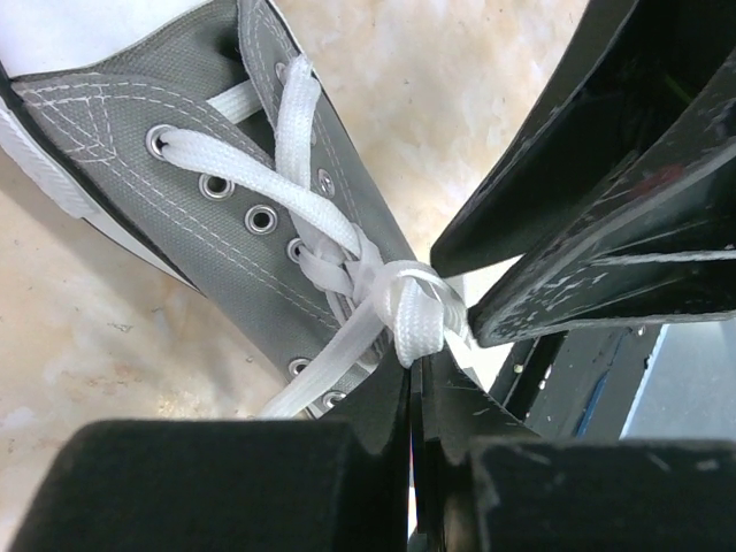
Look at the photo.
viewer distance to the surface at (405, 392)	95mm
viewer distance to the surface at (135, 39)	127mm
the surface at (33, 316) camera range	158mm
